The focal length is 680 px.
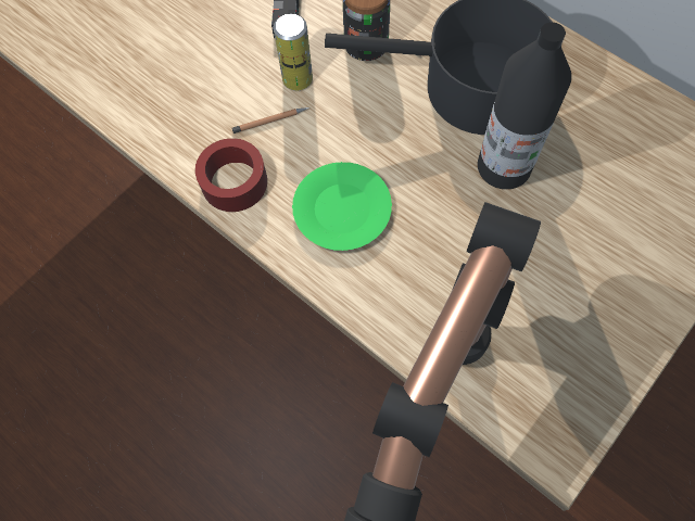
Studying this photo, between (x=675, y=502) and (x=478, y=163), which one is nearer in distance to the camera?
(x=478, y=163)

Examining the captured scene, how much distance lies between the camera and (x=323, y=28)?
1.225m

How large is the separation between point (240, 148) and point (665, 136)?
0.695 m

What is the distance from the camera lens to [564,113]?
1.141m

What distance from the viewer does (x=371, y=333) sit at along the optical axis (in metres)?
0.999

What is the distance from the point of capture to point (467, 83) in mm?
1165

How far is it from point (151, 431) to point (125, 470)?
11.5 cm

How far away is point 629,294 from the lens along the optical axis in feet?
3.322

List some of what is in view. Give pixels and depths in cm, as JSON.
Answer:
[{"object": "bottle", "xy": [525, 110], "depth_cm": 89.5}, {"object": "pot", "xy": [465, 53], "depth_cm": 119.0}, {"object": "plate", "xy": [342, 205], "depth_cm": 107.8}]

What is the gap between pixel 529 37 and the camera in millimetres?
1140

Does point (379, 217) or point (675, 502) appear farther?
point (675, 502)

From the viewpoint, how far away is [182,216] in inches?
80.61

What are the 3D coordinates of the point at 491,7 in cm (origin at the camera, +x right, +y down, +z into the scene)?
(23.8, -42.0, 112.3)

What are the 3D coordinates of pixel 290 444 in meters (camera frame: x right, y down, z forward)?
(-0.149, 0.482, 1.777)

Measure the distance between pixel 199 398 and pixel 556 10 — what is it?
1295 millimetres

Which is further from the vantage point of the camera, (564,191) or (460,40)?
(460,40)

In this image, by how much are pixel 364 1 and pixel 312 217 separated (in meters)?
0.356

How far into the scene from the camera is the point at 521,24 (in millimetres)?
1132
